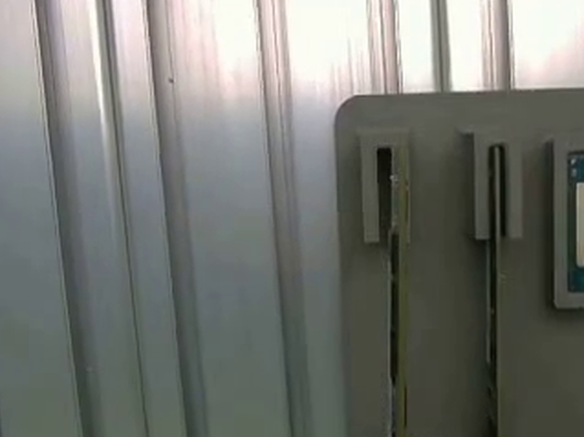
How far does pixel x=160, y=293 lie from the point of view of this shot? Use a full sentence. In camera coordinates, pixel x=160, y=293 has a depth of 27.3 centimetres.
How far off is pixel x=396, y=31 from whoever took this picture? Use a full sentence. The scene depth at pixel x=396, y=31 is 25.9 centimetres.
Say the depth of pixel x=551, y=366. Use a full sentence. The distance between the lens and pixel x=551, y=366 is 25.1 centimetres.
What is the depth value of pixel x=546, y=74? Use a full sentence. Judging by eye, pixel x=546, y=74 is 25.3 centimetres from the camera.
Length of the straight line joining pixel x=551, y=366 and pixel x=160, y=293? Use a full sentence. The distance separating pixel x=551, y=366 and pixel x=160, y=293 is roughly 14.6 centimetres.
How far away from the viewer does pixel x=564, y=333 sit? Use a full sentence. The camera sees pixel x=564, y=333 at a depth of 25.0 centimetres.
